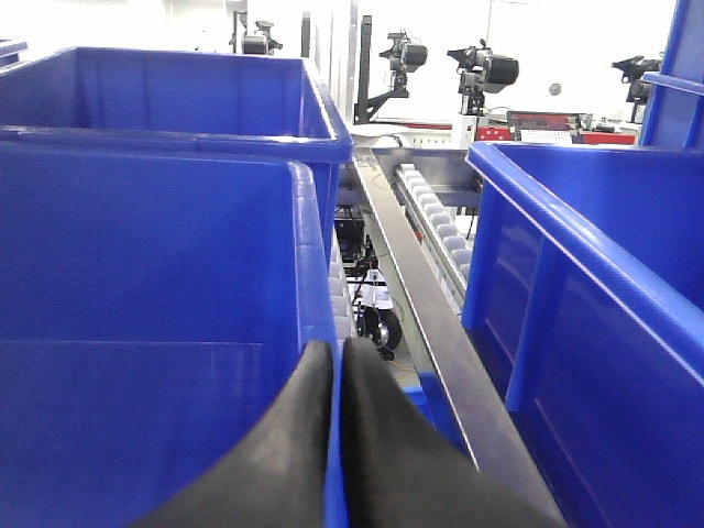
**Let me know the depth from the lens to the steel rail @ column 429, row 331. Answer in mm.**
455 millimetres

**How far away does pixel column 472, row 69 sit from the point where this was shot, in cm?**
179.2 centimetres

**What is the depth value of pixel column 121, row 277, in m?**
0.413 metres

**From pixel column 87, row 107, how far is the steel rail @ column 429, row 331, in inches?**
24.2 inches

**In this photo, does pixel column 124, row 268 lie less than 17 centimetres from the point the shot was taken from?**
no

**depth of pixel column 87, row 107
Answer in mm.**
790 millimetres

